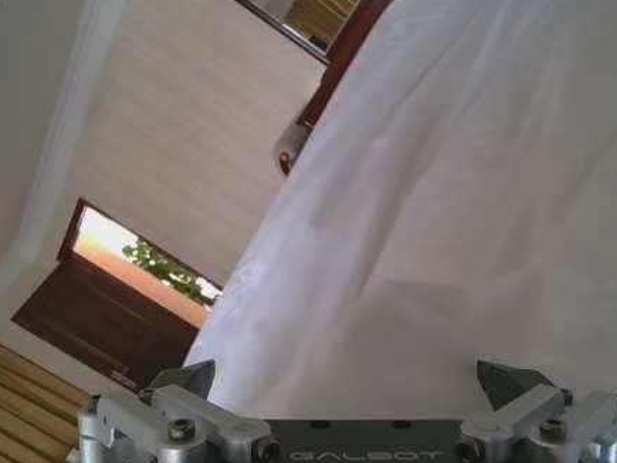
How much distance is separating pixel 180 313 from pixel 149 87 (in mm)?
2268

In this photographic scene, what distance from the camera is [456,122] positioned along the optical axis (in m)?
0.51

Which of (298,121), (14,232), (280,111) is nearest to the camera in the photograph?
(298,121)

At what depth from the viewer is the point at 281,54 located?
3512 mm

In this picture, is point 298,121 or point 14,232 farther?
point 14,232

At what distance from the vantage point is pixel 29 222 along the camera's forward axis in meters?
4.87

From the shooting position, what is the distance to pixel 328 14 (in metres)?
3.27

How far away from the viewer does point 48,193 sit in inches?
184.02

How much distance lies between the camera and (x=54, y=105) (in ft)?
13.37

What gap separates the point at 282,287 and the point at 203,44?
3.44 meters

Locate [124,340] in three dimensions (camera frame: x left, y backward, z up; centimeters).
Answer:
(161.8, -489.5, -95.5)

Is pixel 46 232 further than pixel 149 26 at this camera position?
Yes

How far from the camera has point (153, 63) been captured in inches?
148.78

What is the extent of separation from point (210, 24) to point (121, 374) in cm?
294.9

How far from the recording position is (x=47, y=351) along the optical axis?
15.374ft

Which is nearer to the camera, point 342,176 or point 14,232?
point 342,176

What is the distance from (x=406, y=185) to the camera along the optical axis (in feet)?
1.61

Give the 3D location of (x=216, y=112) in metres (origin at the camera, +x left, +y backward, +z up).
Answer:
(0.634, -3.875, 0.819)

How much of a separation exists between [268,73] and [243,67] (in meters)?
0.17

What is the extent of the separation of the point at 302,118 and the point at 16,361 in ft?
11.93

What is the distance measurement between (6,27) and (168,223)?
6.375ft

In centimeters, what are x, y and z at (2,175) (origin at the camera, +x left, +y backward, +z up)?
(216.5, -396.5, 39.6)

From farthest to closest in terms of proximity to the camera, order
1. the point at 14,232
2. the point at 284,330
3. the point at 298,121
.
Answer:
the point at 14,232, the point at 298,121, the point at 284,330
